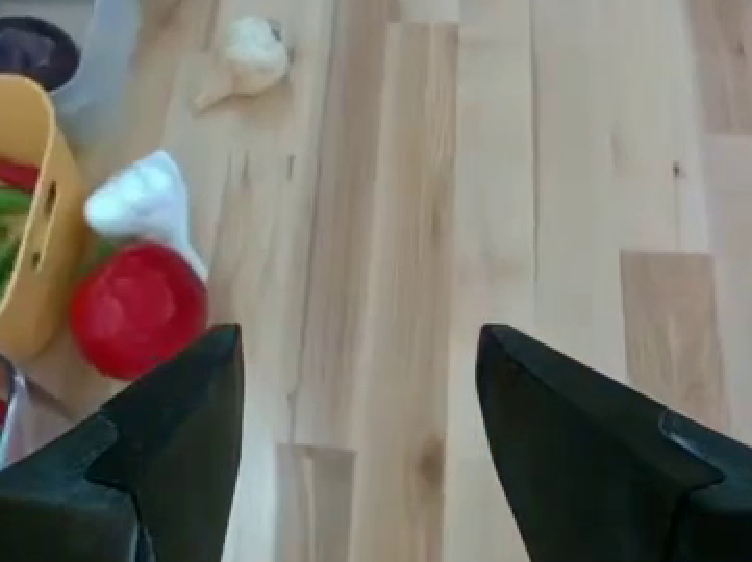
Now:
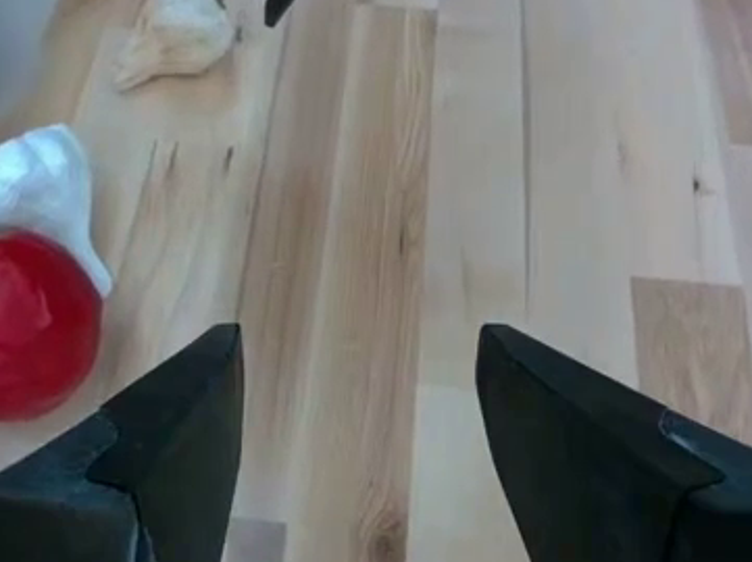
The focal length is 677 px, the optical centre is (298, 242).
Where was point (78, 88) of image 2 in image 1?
[163, 110]
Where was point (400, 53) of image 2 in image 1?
[428, 65]
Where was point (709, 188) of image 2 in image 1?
[687, 172]
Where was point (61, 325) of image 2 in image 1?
[182, 312]
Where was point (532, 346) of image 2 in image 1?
on the gripper
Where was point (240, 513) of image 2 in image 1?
[320, 444]
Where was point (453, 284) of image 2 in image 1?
[476, 261]
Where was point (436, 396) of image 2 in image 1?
[465, 350]
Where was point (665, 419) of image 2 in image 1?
on the gripper
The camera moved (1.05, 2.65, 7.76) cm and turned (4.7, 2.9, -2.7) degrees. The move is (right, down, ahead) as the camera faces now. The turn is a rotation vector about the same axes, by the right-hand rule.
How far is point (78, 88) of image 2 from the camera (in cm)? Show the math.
Same point in image 1: (163, 110)
Lens distortion: small
Corrected for the turn = (163, 110) rotated by (-4.7, -2.9, 2.7) degrees = (134, 159)
Parallax in y = 159 − 88 = 71 px
Pixels from centre = 159 − 242 = -83 px
Depth = (focal length × move down − pixels from centre × move ahead) / parallax = (677 × 2.65 − (-83) × 7.76) / 71 = (1794.05 − (-644.08)) / 71 = 2438.13 / 71 = 34.3 cm
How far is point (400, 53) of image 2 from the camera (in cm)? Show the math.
Same point in image 1: (428, 65)
Lens distortion: small
Corrected for the turn = (428, 65) rotated by (-4.7, -2.9, 2.7) degrees = (398, 130)
Parallax in y = 130 − 53 = 77 px
Pixels from centre = 130 − 242 = -112 px
Depth = (focal length × move down − pixels from centre × move ahead) / parallax = (677 × 2.65 − (-112) × 7.76) / 77 = (1794.05 − (-869.12)) / 77 = 2663.17 / 77 = 34.6 cm
